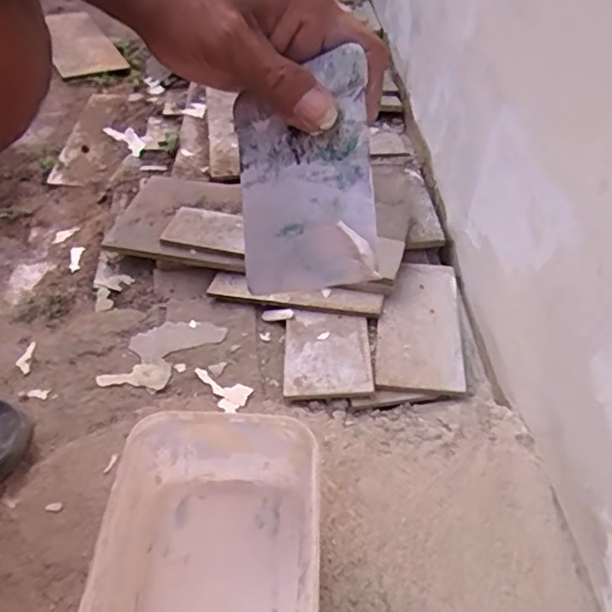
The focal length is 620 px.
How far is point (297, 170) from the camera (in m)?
0.29
